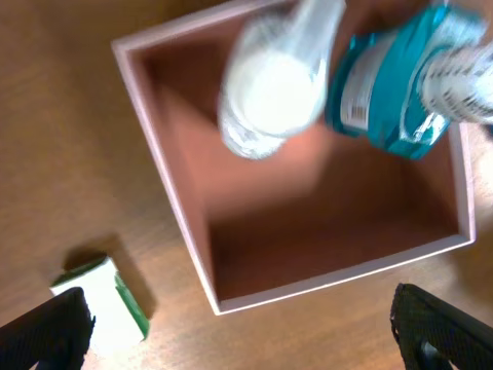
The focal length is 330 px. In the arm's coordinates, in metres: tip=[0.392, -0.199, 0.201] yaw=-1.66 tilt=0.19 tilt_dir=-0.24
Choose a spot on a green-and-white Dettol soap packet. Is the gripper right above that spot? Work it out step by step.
Green-and-white Dettol soap packet: pixel (122, 322)
Spot straight below the gripper: (238, 160)
Error right in the picture ≈ -0.109 m
Error up in the picture ≈ -0.152 m
Picture right, in the arm's axes = (cos(yaw), sin(yaw)) = (cos(-1.66), sin(-1.66)) = (-0.089, -0.996)
Picture up, in the arm's axes = (-sin(yaw), cos(yaw)) = (0.996, -0.089)
Move = error right * picture right + error up * picture up = -0.109 * (-0.089, -0.996) + (-0.152) * (0.996, -0.089) = (-0.142, 0.122) m
Goal = tip + move = (0.392, -0.199) + (-0.142, 0.122) = (0.250, -0.077) m
Length of the move = sqrt((-0.142)^2 + 0.122^2) = 0.187 m
Lined up (within 0.02 m)? 0.187 >= 0.02, so no
